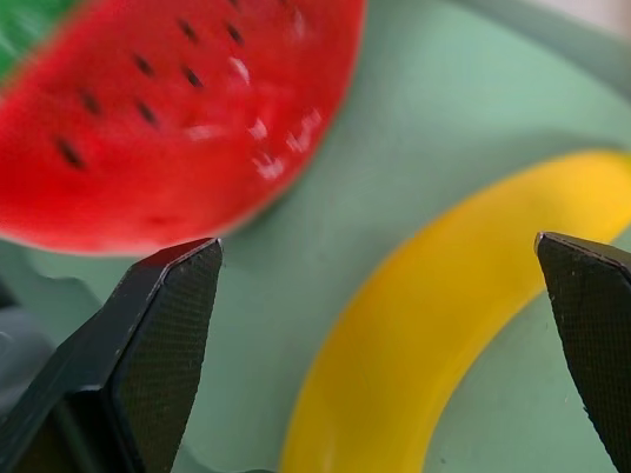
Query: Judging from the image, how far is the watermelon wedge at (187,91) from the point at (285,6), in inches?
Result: 1.8 in
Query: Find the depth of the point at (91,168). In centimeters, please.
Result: 11.4 cm
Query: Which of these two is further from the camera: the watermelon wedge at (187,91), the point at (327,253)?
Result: The point at (327,253)
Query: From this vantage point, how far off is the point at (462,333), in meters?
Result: 0.112 m
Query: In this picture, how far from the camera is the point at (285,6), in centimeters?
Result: 14.6 cm
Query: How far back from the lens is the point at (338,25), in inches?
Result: 6.5 in
